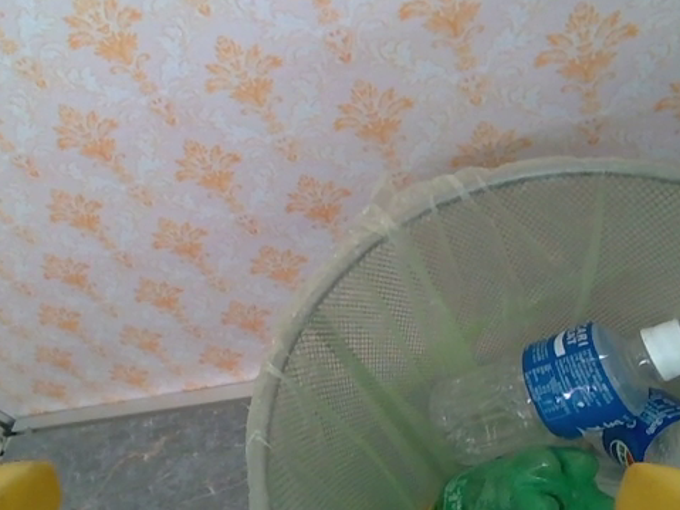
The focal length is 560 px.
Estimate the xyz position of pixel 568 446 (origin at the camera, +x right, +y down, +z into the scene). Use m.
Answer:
(0.133, 0.111, 0.317)

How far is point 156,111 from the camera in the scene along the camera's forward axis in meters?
0.416

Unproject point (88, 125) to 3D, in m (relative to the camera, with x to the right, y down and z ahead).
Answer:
(-0.193, -0.099, 0.429)

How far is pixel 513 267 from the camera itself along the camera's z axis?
344 millimetres

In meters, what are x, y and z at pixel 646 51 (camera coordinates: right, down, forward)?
(0.194, -0.128, 0.355)

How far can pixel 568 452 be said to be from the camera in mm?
308

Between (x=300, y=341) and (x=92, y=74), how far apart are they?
9.94 inches

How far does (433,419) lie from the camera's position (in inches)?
14.83

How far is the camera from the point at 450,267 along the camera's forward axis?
1.104 feet

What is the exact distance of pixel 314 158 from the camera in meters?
0.438

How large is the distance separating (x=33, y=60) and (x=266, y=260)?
0.804 feet

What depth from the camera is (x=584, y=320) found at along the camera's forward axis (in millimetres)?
363

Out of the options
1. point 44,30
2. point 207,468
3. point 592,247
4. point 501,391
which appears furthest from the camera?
point 207,468

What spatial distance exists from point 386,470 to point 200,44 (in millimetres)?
309

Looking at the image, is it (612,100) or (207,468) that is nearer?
(612,100)

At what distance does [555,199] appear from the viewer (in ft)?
1.000

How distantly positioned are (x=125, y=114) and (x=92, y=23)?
69mm

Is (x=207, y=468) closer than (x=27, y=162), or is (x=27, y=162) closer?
(x=27, y=162)

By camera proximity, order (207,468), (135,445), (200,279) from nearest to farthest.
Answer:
(200,279) → (207,468) → (135,445)

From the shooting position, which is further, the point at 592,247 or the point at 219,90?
the point at 219,90

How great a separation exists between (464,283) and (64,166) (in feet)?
1.114

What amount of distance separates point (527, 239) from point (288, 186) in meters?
0.208

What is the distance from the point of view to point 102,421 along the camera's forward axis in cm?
72.8
